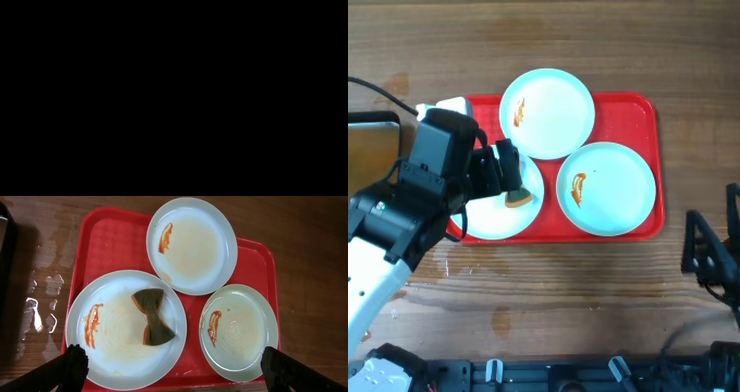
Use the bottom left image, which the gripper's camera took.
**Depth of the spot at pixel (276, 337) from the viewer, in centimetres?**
36.5 centimetres

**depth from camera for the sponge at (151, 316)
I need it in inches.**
11.1 inches

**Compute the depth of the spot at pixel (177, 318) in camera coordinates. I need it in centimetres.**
31.1 centimetres

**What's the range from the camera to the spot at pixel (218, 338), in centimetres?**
33.9 centimetres

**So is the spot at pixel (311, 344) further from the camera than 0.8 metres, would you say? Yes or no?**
No

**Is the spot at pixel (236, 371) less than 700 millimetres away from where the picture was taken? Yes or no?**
Yes

